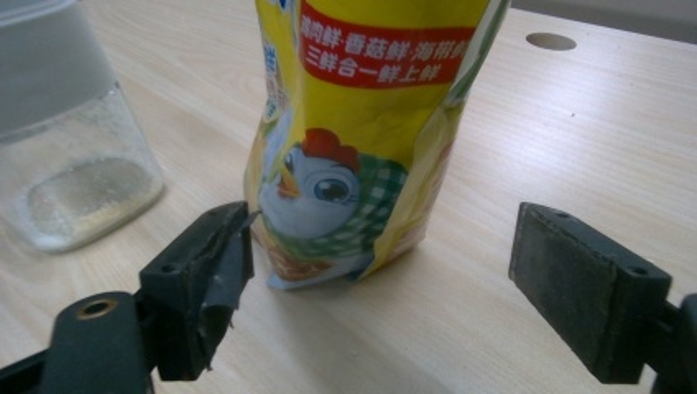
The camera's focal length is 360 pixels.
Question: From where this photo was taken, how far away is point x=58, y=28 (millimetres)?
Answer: 135 mm

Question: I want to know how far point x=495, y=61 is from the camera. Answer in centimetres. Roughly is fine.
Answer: 33 cm

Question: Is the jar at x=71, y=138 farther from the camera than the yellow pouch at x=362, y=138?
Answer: yes

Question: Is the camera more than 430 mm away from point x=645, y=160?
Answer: no

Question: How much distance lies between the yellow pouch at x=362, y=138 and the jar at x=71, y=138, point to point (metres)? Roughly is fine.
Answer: 0.14 m

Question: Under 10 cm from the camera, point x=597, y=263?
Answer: yes

